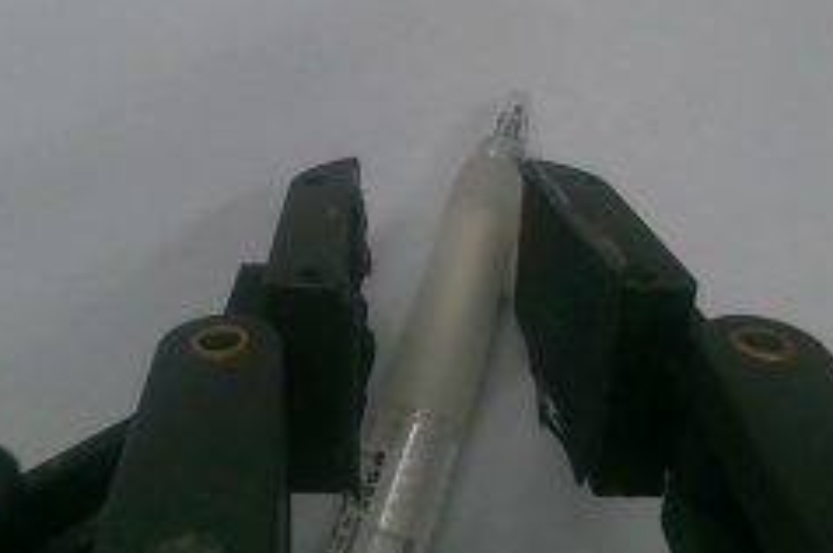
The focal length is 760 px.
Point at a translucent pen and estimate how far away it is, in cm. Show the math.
Location: (421, 400)
Endpoints: (392, 357), (478, 386)
Span in pixels = sqrt((478 - 392)^2 + (386 - 357)^2) = 91 px
Physical span: about 1.2 cm
Depth = focal length * physical span / span in pixels = 760 * 1.2 / 91 = 10.0 cm
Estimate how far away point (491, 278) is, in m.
0.100
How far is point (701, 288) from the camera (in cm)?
11.2
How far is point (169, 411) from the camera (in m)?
0.061
